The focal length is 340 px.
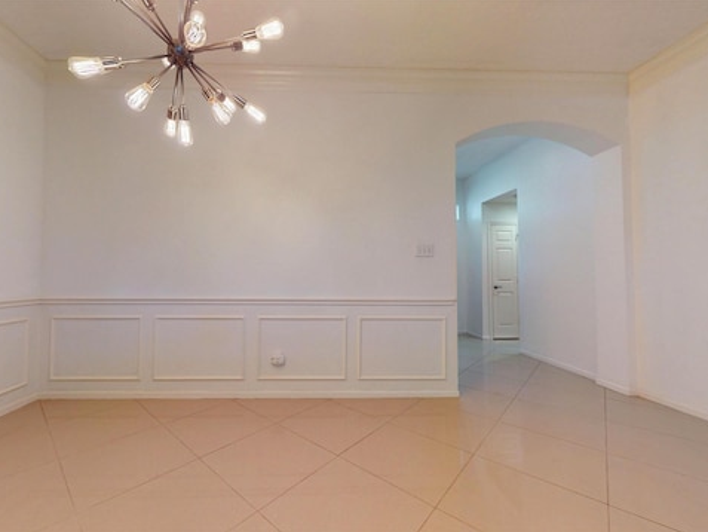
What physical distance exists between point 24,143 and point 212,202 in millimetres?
1523

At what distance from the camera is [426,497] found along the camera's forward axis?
1.69 m

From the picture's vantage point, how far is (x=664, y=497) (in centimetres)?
184

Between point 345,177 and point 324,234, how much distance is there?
21.0 inches

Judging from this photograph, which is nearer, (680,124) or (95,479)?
(95,479)

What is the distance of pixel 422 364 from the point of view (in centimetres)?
311

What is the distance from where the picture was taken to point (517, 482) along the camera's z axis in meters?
1.87

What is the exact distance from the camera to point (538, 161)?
466 centimetres

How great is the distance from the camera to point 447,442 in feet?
7.48

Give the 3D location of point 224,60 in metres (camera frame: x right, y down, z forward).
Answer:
(-1.10, -1.72, 2.74)

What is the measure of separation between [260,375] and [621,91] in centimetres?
412

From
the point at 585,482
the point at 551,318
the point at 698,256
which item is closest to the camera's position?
the point at 585,482

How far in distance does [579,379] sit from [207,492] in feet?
12.1

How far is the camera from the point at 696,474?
2062 mm

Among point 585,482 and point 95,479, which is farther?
point 585,482

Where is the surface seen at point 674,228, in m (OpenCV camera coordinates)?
(2.54, -0.31, 3.09)

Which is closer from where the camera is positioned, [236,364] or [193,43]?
[193,43]

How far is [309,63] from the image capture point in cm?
289

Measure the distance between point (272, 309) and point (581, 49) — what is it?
10.8ft

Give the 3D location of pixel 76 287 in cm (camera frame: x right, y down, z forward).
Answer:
(-238, 18, 264)

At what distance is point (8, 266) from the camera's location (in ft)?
7.55

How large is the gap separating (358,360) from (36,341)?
8.92ft

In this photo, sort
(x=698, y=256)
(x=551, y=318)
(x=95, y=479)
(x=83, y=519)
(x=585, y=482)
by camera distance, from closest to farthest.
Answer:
(x=83, y=519) → (x=95, y=479) → (x=585, y=482) → (x=698, y=256) → (x=551, y=318)
